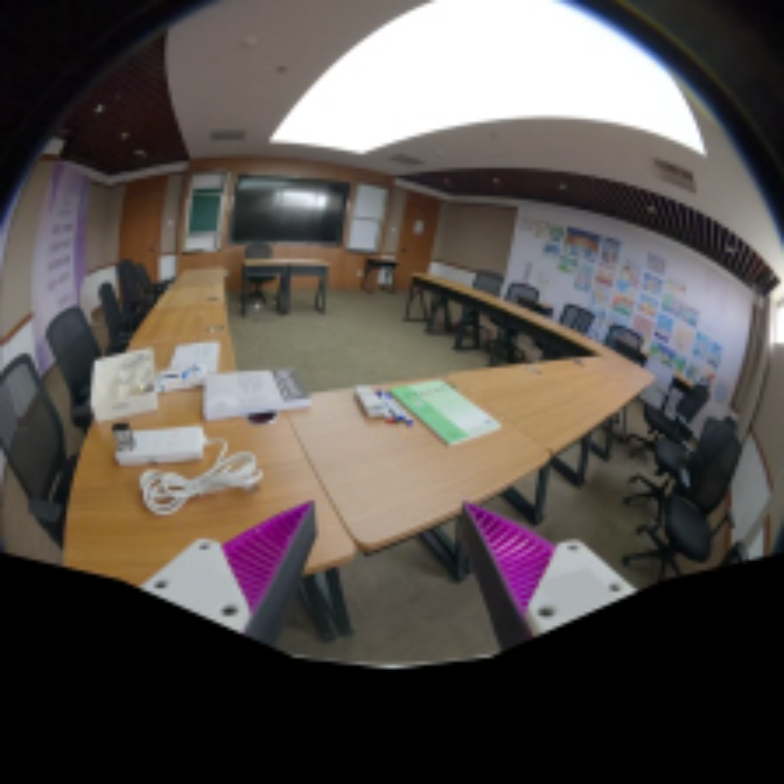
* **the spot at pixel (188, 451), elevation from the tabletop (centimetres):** 2.7
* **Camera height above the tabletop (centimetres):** 43.9
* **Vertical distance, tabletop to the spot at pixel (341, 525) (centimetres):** 0.0
